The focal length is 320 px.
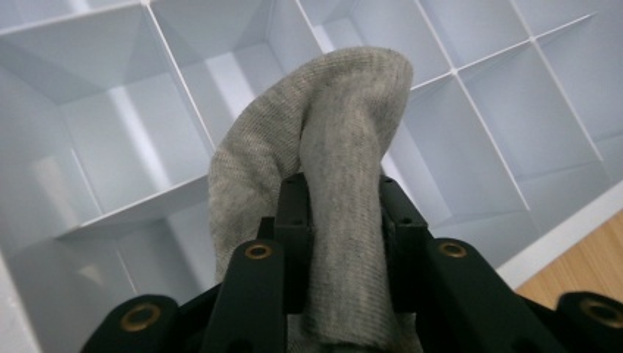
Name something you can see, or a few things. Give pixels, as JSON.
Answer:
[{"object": "grey sock", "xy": [329, 147]}]

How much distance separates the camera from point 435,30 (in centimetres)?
22.0

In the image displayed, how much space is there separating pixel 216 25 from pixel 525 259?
6.53 inches

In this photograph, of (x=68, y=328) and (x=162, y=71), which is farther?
(x=162, y=71)

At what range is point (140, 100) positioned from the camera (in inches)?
6.54

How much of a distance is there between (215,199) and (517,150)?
195 millimetres

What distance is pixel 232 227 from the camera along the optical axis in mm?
92

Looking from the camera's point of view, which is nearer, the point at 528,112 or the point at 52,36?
the point at 52,36

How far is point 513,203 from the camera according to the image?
0.154 metres

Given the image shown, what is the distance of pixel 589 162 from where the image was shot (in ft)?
0.550

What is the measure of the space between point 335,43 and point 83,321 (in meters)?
0.184

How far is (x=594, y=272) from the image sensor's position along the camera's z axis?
0.720 feet

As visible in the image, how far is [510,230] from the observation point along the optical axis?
13.7 cm

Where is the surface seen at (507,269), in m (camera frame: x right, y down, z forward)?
(0.068, 0.032, 0.110)

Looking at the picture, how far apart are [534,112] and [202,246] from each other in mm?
199

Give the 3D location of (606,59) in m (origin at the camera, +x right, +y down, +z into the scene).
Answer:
(0.174, -0.069, 0.188)

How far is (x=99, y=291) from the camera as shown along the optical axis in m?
0.115

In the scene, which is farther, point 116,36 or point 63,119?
point 63,119
